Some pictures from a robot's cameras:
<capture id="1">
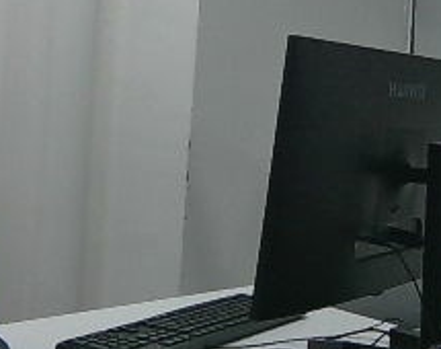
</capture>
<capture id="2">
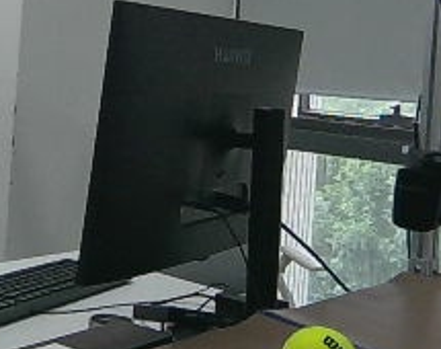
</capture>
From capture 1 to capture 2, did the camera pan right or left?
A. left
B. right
B.
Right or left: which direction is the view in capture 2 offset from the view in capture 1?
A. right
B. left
A.
